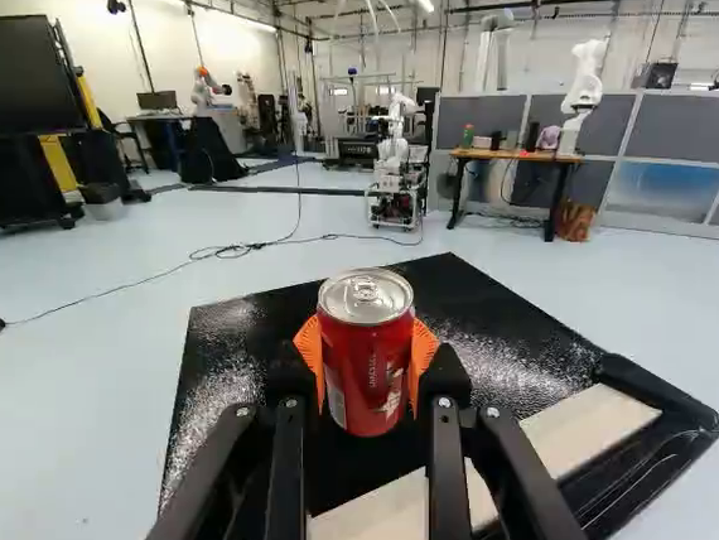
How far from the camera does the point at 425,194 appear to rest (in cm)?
329.0

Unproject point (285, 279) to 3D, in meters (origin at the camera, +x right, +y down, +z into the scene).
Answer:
(-0.523, 0.075, 2.178)

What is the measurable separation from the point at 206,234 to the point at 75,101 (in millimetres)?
1482

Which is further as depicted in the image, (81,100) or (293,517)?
(81,100)

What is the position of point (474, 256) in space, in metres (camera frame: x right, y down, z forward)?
(0.961, -0.102, 2.475)

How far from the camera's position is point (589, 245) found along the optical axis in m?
2.637

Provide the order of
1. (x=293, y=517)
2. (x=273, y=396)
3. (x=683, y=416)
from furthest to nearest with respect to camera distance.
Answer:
(x=683, y=416), (x=273, y=396), (x=293, y=517)

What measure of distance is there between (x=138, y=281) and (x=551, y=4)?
8.988 m

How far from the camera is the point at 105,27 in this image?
16.352 ft

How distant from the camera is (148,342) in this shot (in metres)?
1.580

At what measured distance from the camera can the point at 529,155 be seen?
8.653 ft

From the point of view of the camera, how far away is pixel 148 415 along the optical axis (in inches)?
46.77

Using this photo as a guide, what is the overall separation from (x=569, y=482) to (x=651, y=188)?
3.755 m

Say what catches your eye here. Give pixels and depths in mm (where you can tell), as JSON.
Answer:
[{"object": "upright red drink can", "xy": [365, 374], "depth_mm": 179}, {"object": "wooden desk", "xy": [517, 158]}]

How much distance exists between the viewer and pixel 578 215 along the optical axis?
267.7 centimetres

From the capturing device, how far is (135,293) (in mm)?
2032

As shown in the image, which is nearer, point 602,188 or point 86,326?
point 86,326

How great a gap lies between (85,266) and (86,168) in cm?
181.4
